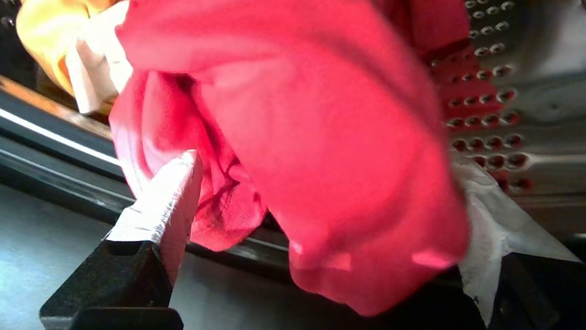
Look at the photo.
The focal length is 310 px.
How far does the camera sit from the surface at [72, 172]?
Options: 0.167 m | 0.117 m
0.167 m
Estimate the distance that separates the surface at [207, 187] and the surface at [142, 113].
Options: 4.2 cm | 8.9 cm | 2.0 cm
4.2 cm
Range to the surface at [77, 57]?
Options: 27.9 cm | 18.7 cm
18.7 cm
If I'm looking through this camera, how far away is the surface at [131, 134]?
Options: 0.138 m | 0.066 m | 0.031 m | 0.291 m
0.138 m
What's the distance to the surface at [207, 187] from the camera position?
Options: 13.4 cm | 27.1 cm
13.4 cm
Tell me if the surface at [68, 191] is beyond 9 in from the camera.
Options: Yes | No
No
